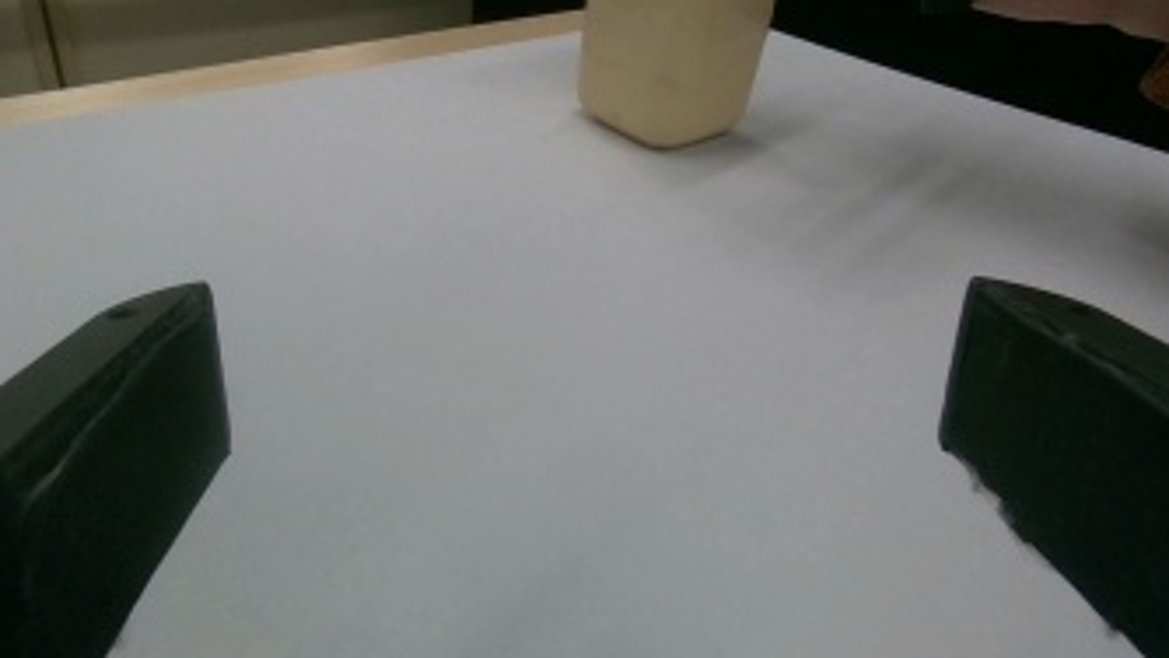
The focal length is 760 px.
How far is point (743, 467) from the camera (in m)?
0.233
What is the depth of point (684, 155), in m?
0.425
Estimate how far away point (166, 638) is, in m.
0.172
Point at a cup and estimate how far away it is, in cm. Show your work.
Position in the image: (677, 33)
Opposite edges: (585, 11), (762, 54)
Span in the image = √((762 − 585)² + (54 − 11)²) = 182 px
Actual span ≈ 10.1 cm
Depth = focal length × actual span ÷ span in the image = 760 × 10.1 ÷ 182 = 42.2 cm
